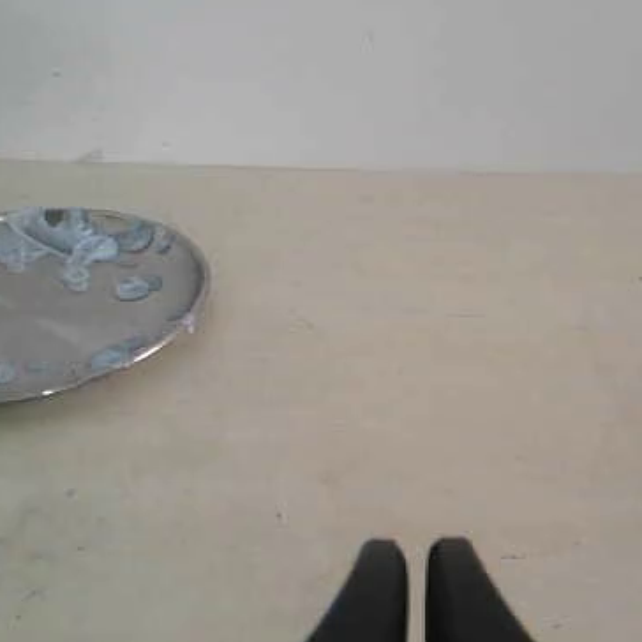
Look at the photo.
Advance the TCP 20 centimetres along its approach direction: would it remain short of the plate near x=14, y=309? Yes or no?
Yes
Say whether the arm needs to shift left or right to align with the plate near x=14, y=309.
left
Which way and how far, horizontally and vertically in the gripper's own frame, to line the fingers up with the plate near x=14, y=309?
Left 22.1 centimetres, down 6.7 centimetres
